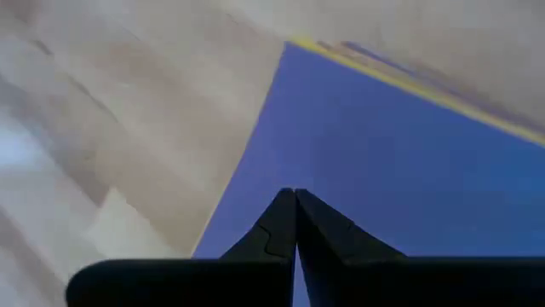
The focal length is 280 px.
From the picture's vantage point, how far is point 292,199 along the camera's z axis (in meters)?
0.094

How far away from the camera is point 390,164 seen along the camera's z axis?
0.124 meters

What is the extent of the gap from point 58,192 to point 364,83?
0.221m

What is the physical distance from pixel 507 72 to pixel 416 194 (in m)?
0.060

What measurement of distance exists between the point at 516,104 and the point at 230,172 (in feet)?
0.429

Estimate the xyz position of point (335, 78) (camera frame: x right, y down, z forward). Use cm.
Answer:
(3.0, -3.6, 13.2)

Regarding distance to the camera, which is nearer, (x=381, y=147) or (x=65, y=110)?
(x=381, y=147)

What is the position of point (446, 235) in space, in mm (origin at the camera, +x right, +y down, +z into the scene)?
(71, 33, 113)

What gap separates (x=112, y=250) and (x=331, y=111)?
6.53 inches

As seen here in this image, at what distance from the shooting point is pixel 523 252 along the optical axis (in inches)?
4.17

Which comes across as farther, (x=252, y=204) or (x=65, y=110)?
(x=65, y=110)

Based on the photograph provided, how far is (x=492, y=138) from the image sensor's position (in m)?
0.111

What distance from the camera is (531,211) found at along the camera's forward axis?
105 millimetres

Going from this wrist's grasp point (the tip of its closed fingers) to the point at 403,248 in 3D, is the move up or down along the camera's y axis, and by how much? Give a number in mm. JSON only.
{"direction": "down", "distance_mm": 22}

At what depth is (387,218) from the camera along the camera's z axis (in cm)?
12.4

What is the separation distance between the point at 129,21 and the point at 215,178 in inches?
4.64

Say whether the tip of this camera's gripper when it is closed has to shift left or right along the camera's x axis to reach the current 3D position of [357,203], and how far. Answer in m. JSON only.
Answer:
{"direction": "right", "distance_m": 0.029}

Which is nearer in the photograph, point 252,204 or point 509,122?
point 509,122

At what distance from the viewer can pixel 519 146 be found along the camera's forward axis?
108mm

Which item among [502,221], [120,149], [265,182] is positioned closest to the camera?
[502,221]

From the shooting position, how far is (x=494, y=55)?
11.1cm

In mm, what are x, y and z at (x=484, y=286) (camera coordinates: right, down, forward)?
(28, 17, 36)

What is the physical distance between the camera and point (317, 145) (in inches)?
5.32

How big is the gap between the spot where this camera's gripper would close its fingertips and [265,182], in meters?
0.039

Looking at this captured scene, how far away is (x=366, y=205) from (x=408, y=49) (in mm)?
72

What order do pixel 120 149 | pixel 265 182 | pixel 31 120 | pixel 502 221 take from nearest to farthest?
pixel 502 221 < pixel 265 182 < pixel 120 149 < pixel 31 120

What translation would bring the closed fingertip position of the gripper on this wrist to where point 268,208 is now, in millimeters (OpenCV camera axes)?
(-12, -2, -25)
